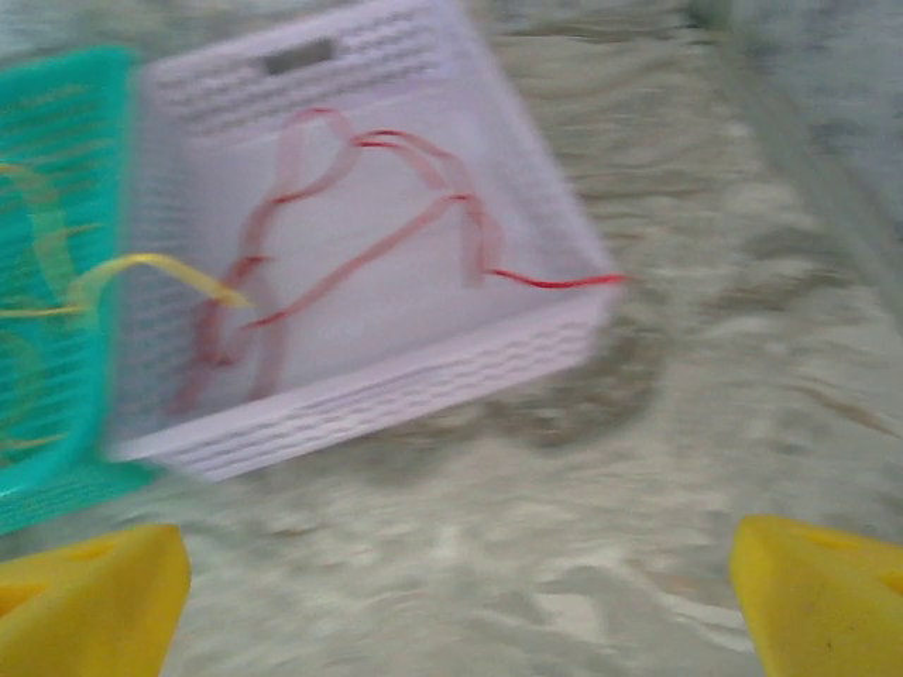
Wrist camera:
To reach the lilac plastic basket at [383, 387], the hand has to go left.
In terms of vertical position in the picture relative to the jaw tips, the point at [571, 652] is further down.
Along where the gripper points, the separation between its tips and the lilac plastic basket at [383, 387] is 16.3 centimeters.
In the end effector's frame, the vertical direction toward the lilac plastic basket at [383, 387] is down.
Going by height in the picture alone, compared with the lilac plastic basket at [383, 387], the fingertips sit lower.
